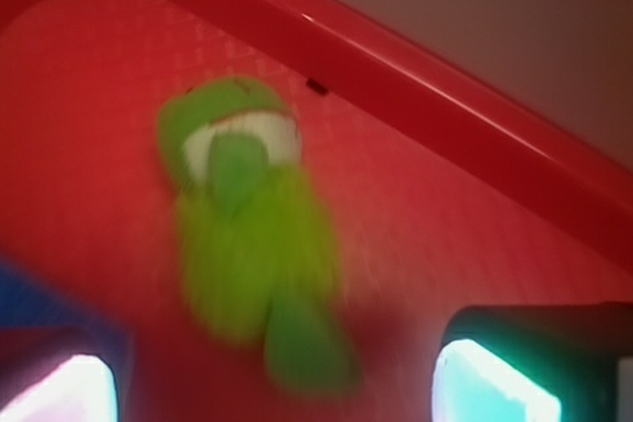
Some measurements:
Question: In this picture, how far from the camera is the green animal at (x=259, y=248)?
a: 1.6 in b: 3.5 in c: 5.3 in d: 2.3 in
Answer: b: 3.5 in

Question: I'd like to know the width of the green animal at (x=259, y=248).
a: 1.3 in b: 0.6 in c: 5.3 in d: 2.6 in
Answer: a: 1.3 in

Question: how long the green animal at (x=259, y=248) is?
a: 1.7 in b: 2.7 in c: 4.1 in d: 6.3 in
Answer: b: 2.7 in

